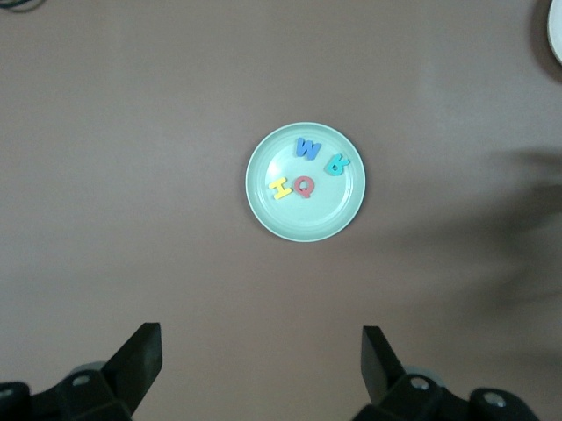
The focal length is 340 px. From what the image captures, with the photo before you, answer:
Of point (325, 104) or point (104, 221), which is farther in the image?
point (104, 221)

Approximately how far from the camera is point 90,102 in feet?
1.95

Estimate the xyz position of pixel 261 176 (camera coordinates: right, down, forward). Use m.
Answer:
(-0.039, -0.064, 0.585)

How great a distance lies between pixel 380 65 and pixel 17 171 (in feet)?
2.20

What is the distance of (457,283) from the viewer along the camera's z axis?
601 mm

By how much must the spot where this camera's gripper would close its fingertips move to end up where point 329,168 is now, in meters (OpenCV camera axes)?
(0.088, -0.139, 0.412)

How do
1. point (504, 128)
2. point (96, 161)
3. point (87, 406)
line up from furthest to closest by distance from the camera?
1. point (96, 161)
2. point (504, 128)
3. point (87, 406)

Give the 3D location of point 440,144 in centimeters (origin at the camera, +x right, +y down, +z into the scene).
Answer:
(26.5, -11.9, 57.3)

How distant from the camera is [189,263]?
620 millimetres

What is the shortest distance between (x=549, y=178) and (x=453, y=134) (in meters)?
0.18

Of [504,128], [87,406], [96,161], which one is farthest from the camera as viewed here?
[96,161]

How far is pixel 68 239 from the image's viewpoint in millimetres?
627

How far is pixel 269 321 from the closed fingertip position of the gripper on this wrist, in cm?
48.1

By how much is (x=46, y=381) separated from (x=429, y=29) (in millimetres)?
952

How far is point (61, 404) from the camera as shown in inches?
3.75

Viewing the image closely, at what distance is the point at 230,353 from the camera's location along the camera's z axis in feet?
2.09

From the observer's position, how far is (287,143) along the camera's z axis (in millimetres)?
580

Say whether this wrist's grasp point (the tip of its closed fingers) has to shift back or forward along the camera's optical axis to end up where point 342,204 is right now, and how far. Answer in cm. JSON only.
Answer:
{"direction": "forward", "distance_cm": 42.0}

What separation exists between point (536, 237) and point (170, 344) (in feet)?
2.25

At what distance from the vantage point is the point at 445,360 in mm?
618

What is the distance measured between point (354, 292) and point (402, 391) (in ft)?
1.73

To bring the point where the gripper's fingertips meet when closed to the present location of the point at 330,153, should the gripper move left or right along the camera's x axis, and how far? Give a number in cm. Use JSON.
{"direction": "right", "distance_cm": 9.0}

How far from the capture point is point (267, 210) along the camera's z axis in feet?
1.94

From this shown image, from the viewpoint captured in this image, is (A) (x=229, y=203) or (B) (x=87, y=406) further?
(A) (x=229, y=203)

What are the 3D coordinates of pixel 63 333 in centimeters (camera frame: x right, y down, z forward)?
(-42.5, 23.1, 65.0)

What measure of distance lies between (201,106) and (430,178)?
1.354 feet
